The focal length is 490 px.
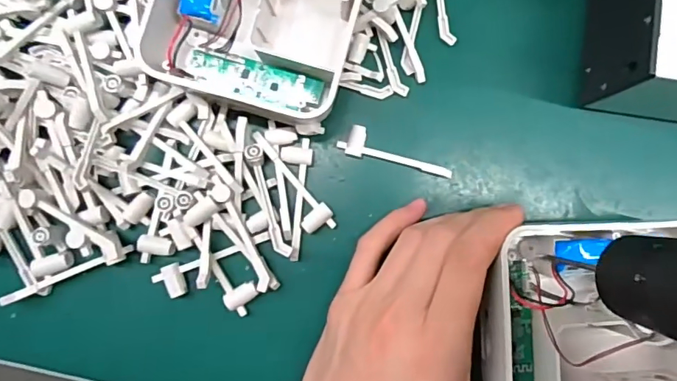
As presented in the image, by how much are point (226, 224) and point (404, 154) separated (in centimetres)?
11.1

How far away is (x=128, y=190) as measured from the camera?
29.3 cm

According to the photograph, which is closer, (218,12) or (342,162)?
(218,12)

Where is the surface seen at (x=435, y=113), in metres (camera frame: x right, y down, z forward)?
(0.060, -0.048, 0.297)

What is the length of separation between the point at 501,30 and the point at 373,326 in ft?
0.642

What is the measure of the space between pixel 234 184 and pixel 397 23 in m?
0.136

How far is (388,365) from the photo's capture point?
23.6cm

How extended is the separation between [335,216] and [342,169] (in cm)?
2.9

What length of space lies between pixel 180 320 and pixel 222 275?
3.5 centimetres

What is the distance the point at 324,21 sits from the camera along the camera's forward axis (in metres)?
0.287

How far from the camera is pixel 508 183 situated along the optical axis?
0.970ft

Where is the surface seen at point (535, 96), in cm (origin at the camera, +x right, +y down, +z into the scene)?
(12.5, -5.9, 29.5)

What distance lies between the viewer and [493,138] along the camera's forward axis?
0.975 ft

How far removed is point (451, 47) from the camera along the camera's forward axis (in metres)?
0.296

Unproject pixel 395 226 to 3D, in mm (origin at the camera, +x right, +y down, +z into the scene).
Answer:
(34, 20, 283)

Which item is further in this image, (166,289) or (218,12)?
(166,289)

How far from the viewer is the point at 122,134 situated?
30.2cm

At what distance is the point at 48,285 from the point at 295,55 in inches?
7.42

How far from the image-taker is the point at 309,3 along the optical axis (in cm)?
28.3

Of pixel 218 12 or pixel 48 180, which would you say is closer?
pixel 218 12

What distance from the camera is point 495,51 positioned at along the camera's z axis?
297 millimetres
